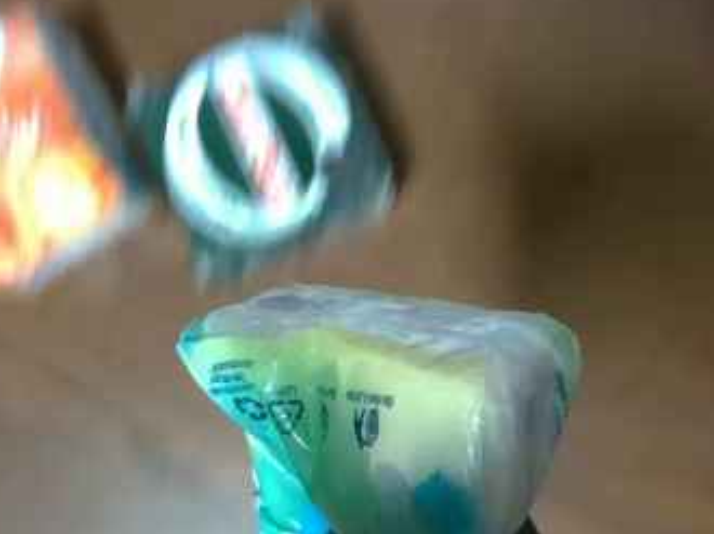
[request] Which edge of the photo, left or right, is the orange packet seen at [5, 113] nearer to?
[reply] left
[request] Suppose the orange packet seen at [5, 113] and the green packet seen at [269, 150] trade spots. Would the orange packet seen at [5, 113] then be the one farther left in the image?
[reply] no
